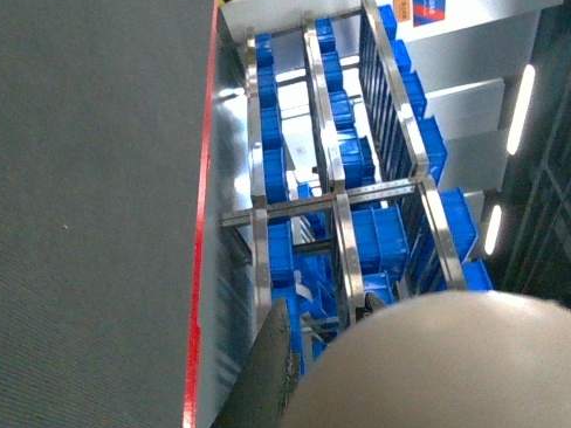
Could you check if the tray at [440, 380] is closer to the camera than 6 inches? yes
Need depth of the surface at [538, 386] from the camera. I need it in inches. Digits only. 2.6
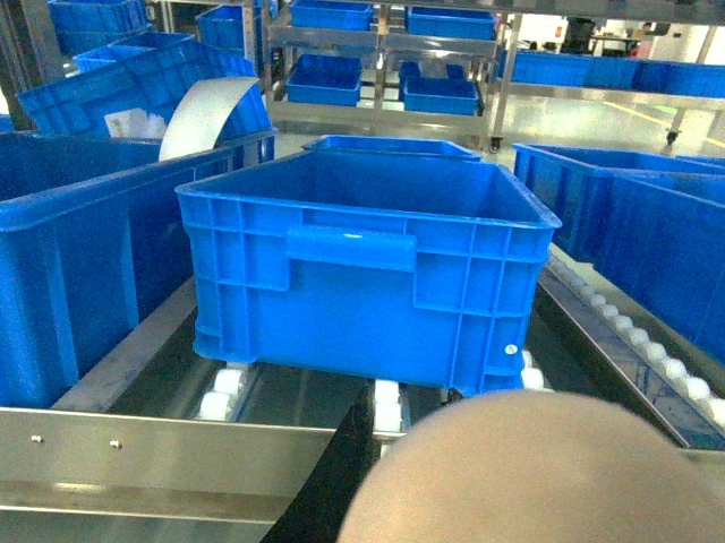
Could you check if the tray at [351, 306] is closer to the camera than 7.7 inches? no
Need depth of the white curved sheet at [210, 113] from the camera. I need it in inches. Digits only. 24.8
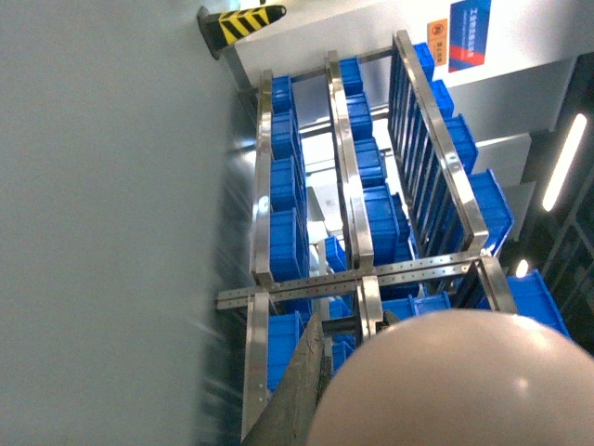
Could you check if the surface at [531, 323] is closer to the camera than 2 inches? no
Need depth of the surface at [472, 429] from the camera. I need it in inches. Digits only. 2.4
